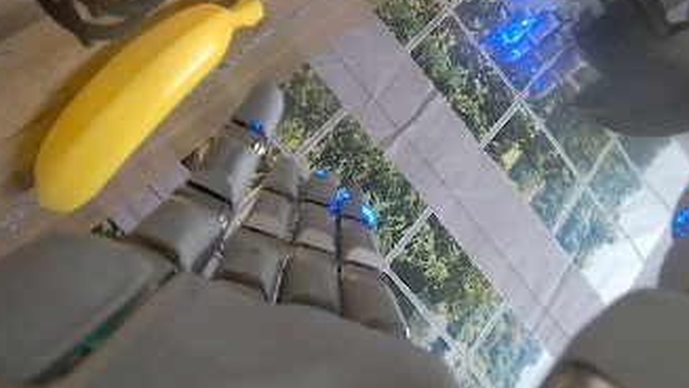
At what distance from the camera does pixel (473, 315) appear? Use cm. About 73.8 cm
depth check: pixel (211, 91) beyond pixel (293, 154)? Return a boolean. False
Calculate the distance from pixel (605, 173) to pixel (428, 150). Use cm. About 39.6 cm
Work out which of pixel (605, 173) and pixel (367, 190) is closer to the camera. Pixel (367, 190)
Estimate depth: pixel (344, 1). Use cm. About 52.2 cm
